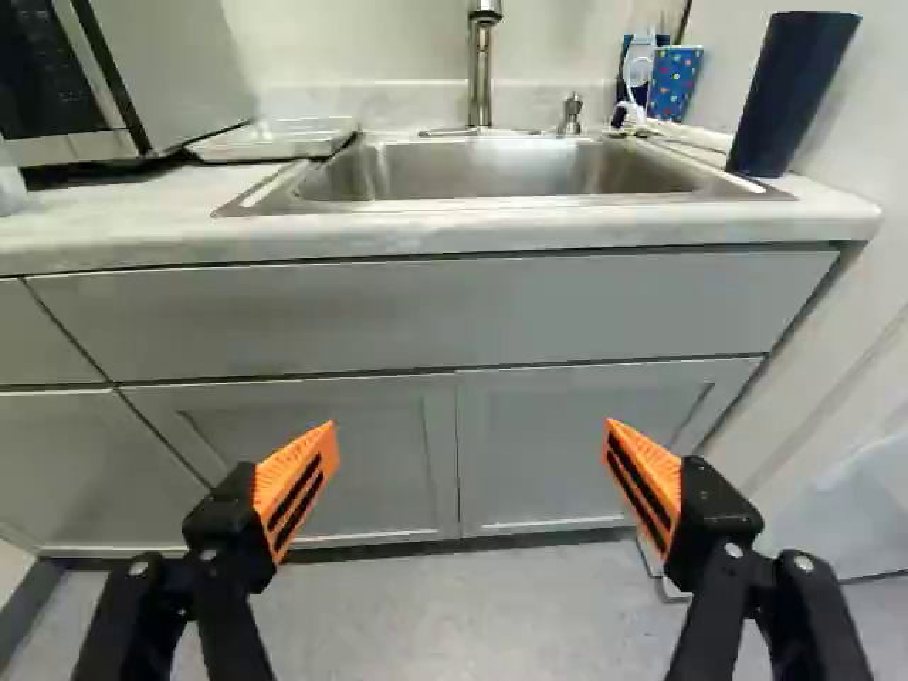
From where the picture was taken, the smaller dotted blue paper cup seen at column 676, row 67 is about 24.1 inches away.
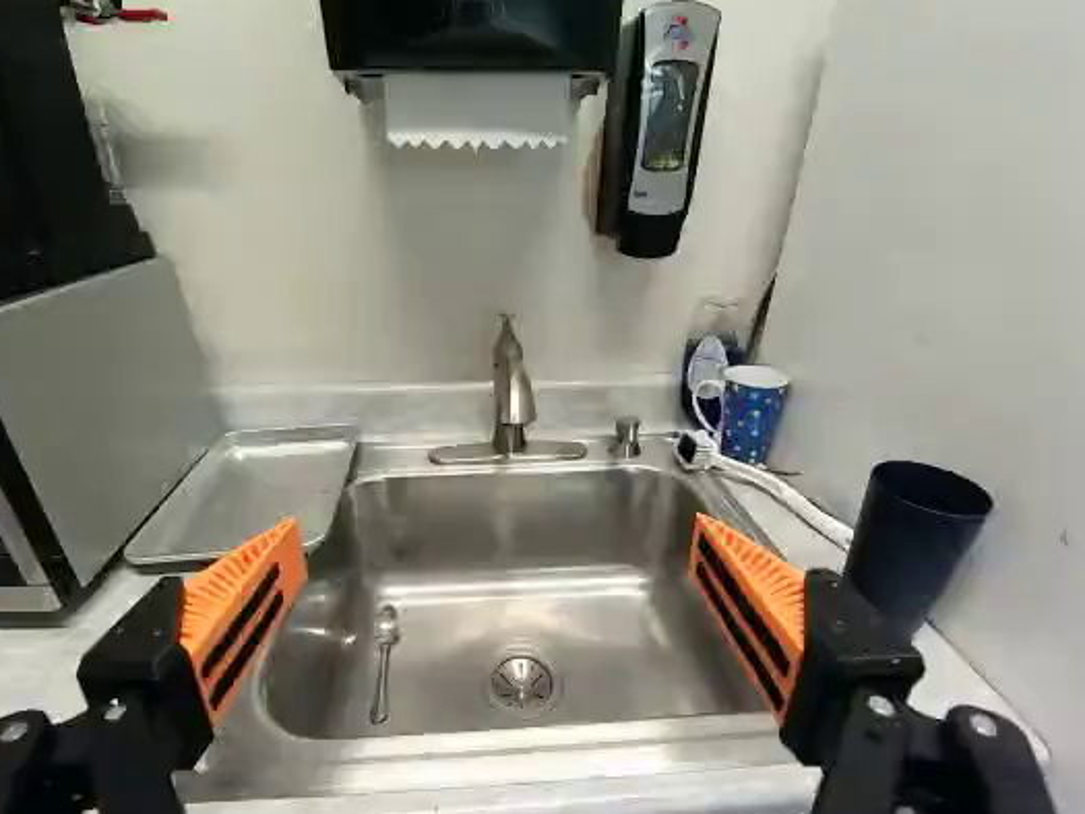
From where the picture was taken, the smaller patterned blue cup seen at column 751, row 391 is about 28.4 inches away.
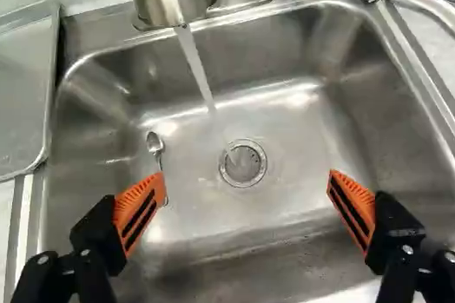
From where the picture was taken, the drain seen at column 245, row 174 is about 19.1 inches away.
